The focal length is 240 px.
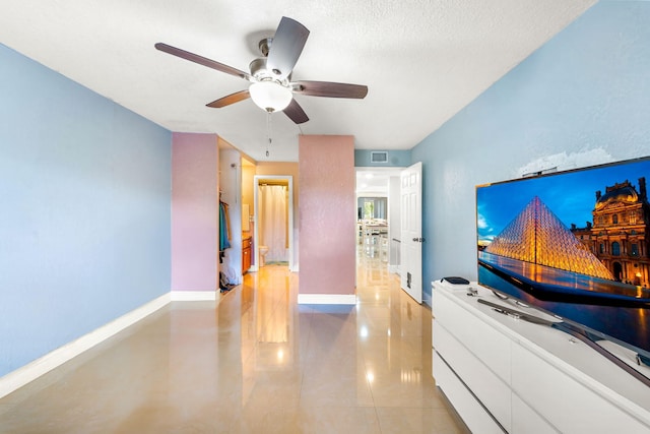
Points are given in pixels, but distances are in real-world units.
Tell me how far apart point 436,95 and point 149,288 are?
410cm

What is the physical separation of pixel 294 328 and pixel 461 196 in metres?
2.42

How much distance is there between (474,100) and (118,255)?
4.15m

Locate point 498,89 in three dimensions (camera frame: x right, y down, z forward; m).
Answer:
(1.50, -1.10, 2.06)

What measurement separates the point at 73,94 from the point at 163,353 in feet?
8.37

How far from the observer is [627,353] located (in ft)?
3.05

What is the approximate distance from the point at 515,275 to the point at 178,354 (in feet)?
9.20

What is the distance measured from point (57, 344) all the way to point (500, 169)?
13.5ft

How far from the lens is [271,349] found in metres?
2.33

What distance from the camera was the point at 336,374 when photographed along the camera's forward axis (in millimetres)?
1953

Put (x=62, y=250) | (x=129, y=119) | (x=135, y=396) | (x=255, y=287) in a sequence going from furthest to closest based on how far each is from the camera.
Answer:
(x=255, y=287) → (x=129, y=119) → (x=62, y=250) → (x=135, y=396)

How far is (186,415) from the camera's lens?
1560mm

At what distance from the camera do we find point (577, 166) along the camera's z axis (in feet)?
4.66

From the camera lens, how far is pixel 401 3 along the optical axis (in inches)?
53.3

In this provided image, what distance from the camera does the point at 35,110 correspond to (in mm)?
1919

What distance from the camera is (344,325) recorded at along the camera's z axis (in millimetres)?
2832

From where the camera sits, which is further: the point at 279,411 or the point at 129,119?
the point at 129,119

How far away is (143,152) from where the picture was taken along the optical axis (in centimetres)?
306

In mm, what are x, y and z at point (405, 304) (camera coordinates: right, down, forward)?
(1184, 1280, 3492)

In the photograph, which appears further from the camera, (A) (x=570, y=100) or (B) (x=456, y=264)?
(B) (x=456, y=264)

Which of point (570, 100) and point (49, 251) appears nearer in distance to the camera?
point (570, 100)

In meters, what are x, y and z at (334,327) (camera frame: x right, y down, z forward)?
(0.11, 1.29, 2.78)

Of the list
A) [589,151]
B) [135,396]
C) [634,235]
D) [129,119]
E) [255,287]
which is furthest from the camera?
[255,287]
